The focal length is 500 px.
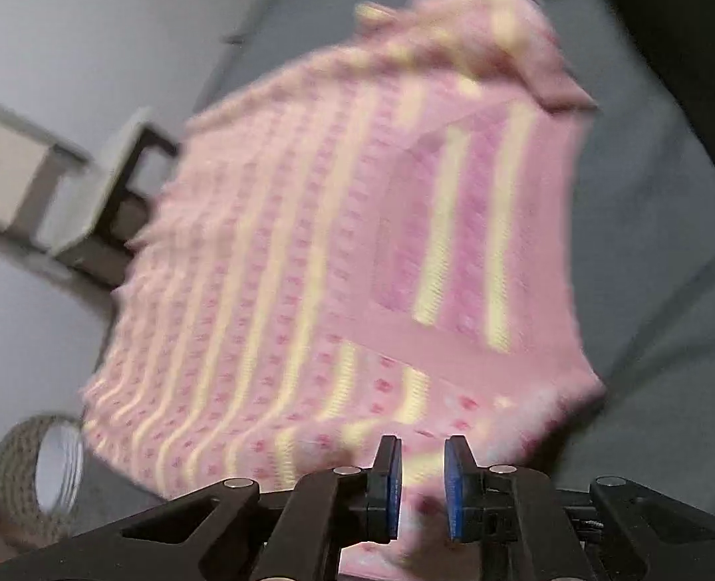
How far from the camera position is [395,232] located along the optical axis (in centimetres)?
36.7

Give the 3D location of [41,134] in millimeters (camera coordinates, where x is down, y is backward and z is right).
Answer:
(-525, -1388, -1051)

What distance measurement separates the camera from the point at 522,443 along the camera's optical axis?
24.0 centimetres

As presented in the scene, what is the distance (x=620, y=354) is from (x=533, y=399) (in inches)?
2.04

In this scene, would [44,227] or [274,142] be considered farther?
[44,227]

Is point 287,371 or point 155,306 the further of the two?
point 155,306

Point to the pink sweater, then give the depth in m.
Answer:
(343, 280), 0.376 m

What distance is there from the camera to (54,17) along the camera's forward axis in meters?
1.46

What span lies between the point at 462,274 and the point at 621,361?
11.6 cm

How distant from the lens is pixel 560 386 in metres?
0.25

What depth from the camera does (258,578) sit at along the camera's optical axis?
0.06m

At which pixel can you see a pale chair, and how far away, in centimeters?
(24, 186), 134.3 centimeters

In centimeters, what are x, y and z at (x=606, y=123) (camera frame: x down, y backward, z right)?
(-11.6, -30.1, 16.3)

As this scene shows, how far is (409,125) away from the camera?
1.334 feet

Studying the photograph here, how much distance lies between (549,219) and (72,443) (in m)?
1.26

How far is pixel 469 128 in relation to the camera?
14.46 inches

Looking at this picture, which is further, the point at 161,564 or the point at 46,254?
the point at 46,254

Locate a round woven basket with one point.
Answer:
[26,478]

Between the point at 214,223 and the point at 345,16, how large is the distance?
321mm

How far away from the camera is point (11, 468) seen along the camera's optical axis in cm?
124.0
